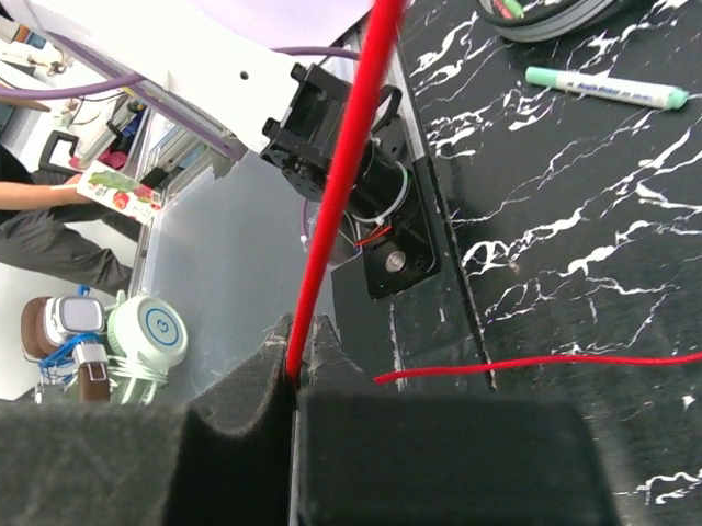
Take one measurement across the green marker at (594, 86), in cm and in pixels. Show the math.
Physical size ≈ 12.1 cm
Edge pixels: (526, 77), (687, 100)
Apparent size = √((687 - 526)² + (100 - 77)²) = 163 px
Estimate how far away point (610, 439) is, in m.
0.26
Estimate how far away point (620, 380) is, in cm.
26.6
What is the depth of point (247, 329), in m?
0.54
